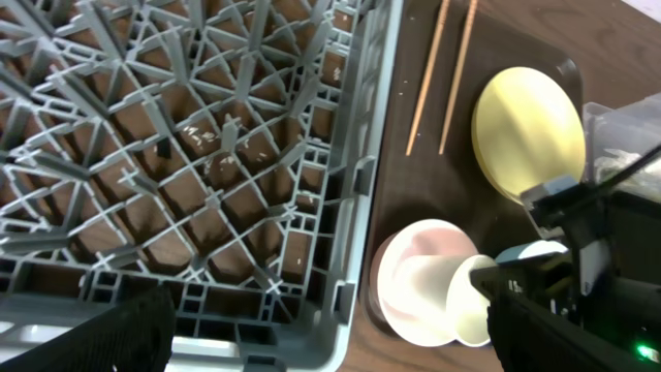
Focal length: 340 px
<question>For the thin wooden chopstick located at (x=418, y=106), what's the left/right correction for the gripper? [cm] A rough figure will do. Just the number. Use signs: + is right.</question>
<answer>10</answer>
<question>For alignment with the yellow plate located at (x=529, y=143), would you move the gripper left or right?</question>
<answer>right</answer>
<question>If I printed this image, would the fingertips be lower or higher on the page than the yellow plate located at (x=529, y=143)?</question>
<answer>lower</answer>
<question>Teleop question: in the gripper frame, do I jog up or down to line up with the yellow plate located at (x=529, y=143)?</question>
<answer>down</answer>
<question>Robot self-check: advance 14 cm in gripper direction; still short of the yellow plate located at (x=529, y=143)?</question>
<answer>yes</answer>
